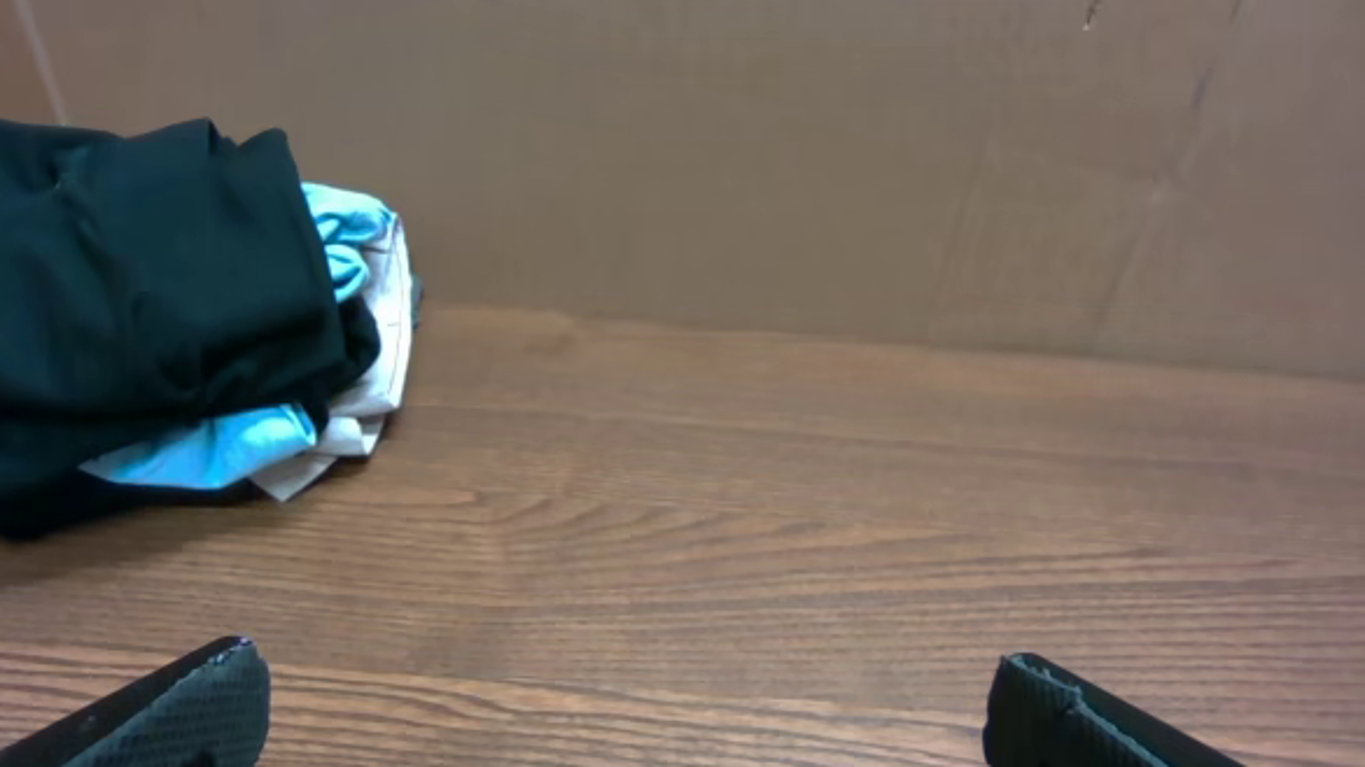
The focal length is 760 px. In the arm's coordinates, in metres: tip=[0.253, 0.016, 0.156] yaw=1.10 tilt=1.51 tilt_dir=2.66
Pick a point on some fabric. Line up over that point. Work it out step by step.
Fabric: pixel (108, 285)
Going straight down, the gripper lands: below the picture
Error right in the picture ≈ -0.217 m
Error up in the picture ≈ 0.236 m
Picture right, in the arm's axes = (cos(yaw), sin(yaw)) = (cos(1.10), sin(1.10)) = (0.454, 0.891)
Picture up, in the arm's axes = (-sin(yaw), cos(yaw)) = (-0.891, 0.454)
Move = error right × picture right + error up × picture up = -0.217 × (0.454, 0.891) + 0.236 × (-0.891, 0.454) = (-0.309, -0.086) m
Target = tip + move = (0.253, 0.016) + (-0.309, -0.086) = (-0.056, -0.070) m
Distance to move = √((-0.309)² + (-0.086)²) = 0.321 m
Already lined up (within 0.02 m)? 0.321 ≥ 0.02, so no
